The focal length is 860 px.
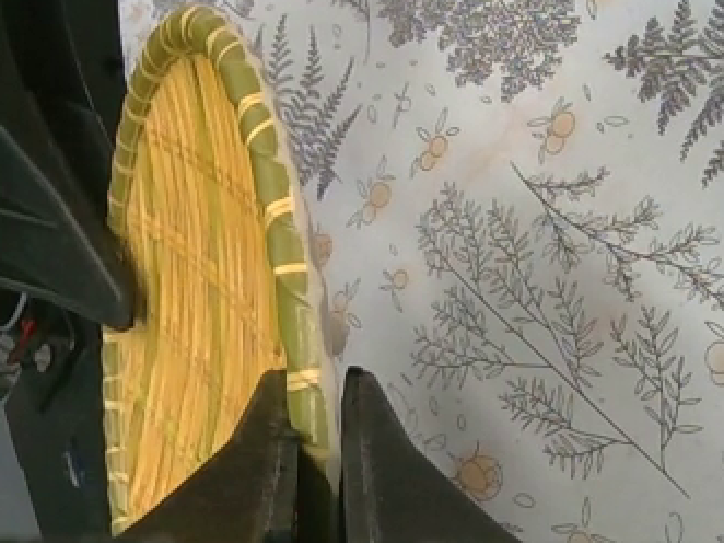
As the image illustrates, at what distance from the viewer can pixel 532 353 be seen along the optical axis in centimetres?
31.1

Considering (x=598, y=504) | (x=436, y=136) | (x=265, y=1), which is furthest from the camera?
(x=265, y=1)

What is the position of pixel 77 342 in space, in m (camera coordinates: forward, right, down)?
(0.565, -0.189, 0.047)

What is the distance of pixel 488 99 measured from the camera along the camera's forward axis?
35.0cm

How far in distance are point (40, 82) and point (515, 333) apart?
0.609 feet

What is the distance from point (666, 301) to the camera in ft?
0.914

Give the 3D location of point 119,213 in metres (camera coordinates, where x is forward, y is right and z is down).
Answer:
(0.249, -0.071, -0.017)

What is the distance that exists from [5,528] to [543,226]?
0.467 m

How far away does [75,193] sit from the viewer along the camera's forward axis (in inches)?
9.61

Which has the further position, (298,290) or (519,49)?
(519,49)

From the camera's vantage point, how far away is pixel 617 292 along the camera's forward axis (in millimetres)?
292

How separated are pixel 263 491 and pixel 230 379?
0.106 metres

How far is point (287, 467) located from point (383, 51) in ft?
1.077

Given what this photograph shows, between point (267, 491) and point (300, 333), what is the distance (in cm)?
3.5

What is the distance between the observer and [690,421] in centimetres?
26.6

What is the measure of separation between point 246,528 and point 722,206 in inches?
9.15

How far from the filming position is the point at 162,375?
0.772 feet

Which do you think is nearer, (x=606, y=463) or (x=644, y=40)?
(x=606, y=463)

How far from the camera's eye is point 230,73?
0.475 ft

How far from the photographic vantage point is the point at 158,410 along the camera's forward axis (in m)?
0.238

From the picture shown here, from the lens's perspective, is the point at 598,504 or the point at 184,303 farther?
the point at 598,504

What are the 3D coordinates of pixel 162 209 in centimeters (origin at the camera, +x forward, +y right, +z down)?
(22.4, -5.2, -1.6)

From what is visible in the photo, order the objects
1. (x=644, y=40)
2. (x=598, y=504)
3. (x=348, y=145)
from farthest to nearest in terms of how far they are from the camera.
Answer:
1. (x=348, y=145)
2. (x=644, y=40)
3. (x=598, y=504)
